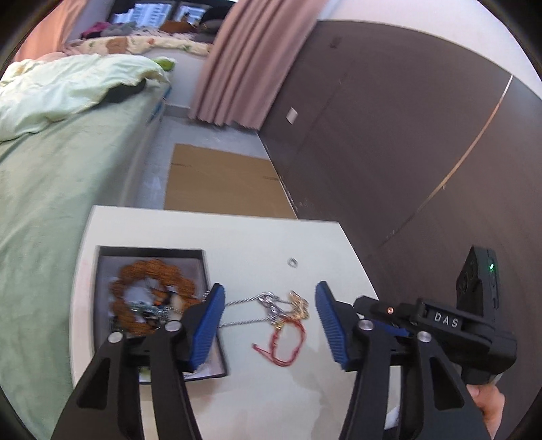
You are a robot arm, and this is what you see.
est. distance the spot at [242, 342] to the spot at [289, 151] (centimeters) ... 124.1
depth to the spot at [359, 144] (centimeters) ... 77.7
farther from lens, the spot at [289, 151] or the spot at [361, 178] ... spot at [289, 151]
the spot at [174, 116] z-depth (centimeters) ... 136.1
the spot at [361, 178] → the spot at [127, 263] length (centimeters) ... 83.3
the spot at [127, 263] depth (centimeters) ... 16.2
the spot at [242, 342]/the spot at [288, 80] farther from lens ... spot at [288, 80]
